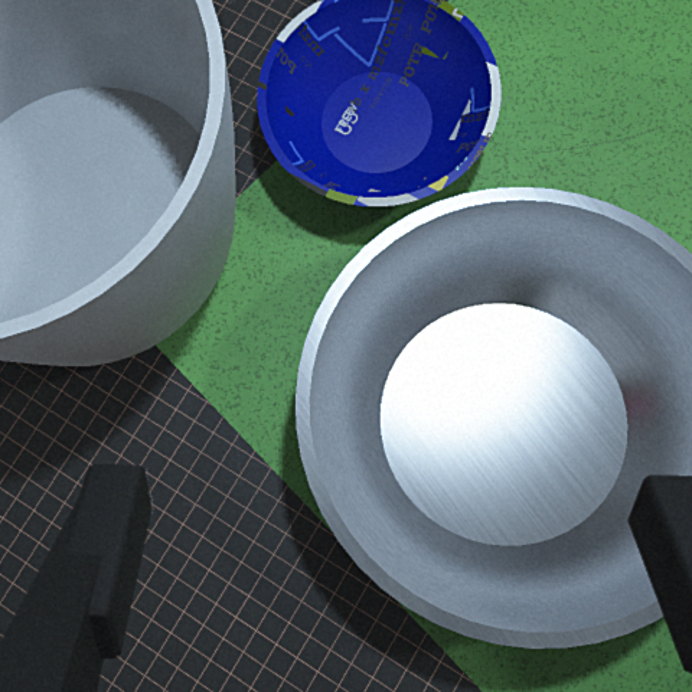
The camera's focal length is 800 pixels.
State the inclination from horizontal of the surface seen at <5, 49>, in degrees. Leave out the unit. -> 81
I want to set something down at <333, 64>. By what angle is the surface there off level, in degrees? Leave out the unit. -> 44
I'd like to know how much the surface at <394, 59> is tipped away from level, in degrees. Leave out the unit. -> 42
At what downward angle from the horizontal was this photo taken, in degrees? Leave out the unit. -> 78
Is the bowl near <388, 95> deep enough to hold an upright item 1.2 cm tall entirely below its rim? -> Yes.
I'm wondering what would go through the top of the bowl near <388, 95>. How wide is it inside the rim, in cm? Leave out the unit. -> 8.1
